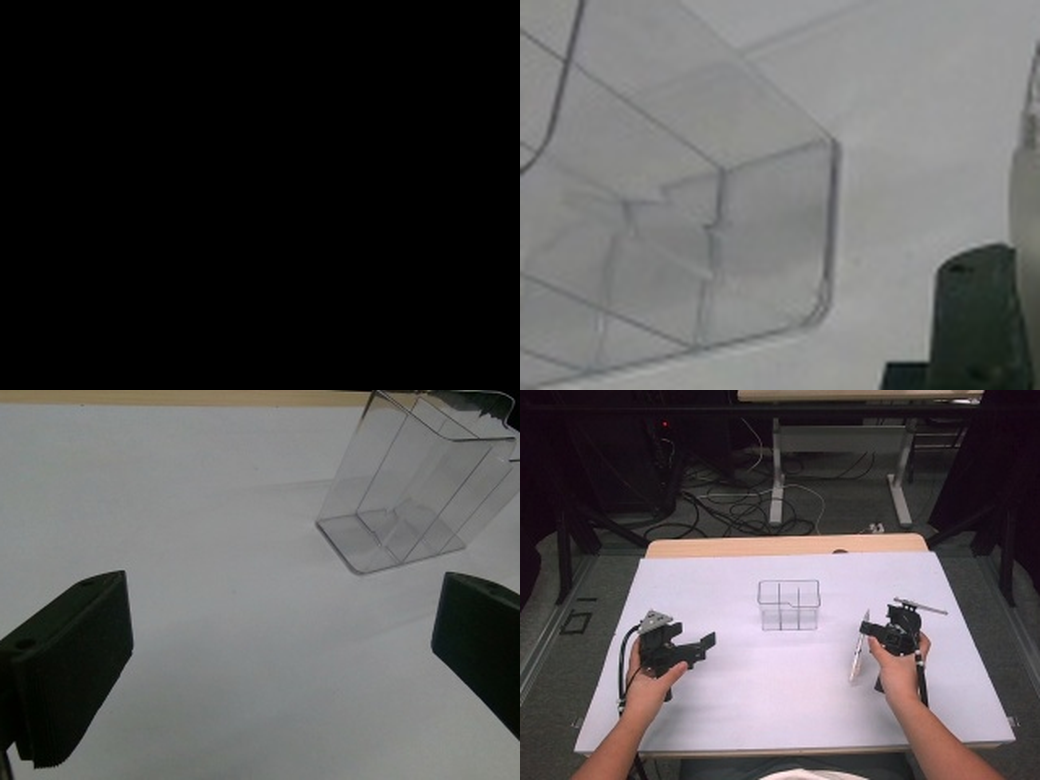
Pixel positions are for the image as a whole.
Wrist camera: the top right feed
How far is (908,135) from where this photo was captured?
0.235 m

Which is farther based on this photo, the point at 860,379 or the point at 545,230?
the point at 860,379

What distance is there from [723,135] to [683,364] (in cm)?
7.5

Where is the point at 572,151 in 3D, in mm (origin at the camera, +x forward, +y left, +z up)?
(169, 36, 7)

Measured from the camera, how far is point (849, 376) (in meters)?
0.210

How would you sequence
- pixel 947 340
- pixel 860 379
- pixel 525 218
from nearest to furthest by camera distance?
pixel 947 340, pixel 525 218, pixel 860 379

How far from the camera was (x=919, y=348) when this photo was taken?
0.200 meters

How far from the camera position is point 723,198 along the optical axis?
202 mm

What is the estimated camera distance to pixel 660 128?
0.191 m

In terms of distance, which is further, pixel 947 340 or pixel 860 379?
pixel 860 379

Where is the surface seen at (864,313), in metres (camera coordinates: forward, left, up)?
(0.216, -0.022, -0.030)

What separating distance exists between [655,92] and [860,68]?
8.5 cm

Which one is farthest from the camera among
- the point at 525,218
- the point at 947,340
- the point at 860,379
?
the point at 860,379

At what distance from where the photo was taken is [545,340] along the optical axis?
0.242 meters

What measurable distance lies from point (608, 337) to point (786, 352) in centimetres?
4.7

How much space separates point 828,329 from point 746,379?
0.028 metres

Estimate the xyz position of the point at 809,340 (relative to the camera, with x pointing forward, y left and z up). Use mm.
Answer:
(223, -8, -38)

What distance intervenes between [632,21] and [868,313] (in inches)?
3.39

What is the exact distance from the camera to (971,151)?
0.716 feet

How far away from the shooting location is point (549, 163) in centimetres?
16.6

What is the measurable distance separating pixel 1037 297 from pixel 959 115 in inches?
5.73

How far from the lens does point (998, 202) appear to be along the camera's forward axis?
0.673 ft
